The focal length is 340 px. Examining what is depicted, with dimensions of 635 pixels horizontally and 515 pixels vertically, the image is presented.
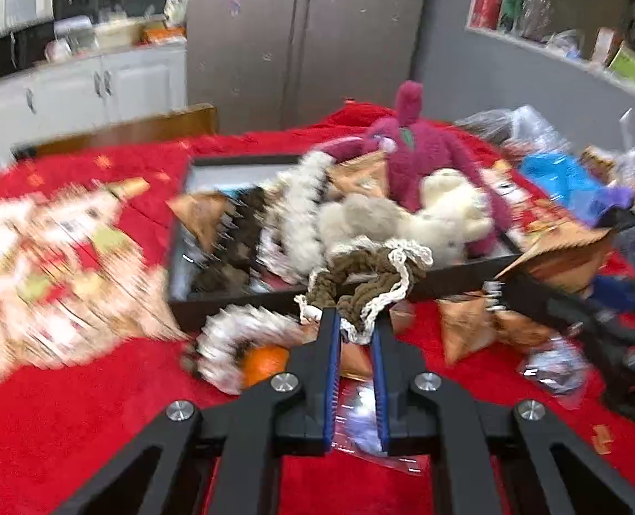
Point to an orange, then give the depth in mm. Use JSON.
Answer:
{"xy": [264, 365], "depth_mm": 198}

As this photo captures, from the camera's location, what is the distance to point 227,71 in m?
1.081

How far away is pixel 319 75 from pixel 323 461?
127.8 centimetres

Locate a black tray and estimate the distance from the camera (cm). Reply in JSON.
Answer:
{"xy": [230, 299], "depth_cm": 22.6}

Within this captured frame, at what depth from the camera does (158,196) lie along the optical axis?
0.369 meters

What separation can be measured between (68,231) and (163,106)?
4.701ft

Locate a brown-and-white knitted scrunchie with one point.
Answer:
[369,283]

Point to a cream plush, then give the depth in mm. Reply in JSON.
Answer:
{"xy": [453, 207], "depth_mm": 281}

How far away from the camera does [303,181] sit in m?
0.289

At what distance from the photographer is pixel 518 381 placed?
0.723 ft

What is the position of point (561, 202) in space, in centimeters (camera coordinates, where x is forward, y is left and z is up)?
(40.3, -35.9, 7.6)

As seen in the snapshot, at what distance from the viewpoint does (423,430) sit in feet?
0.228

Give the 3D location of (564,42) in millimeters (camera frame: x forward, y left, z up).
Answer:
(613, -678, 595)

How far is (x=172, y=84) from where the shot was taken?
1385 mm

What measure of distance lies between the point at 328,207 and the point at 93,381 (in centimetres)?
23.2

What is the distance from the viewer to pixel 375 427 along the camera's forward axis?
7.70 inches

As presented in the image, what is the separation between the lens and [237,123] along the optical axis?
1231 mm

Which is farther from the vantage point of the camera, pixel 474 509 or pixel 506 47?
pixel 506 47

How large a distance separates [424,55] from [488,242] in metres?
1.217

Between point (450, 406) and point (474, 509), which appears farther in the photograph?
point (450, 406)

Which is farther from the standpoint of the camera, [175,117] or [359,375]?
[175,117]

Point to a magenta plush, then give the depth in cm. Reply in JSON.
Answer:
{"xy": [420, 150], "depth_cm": 30.9}
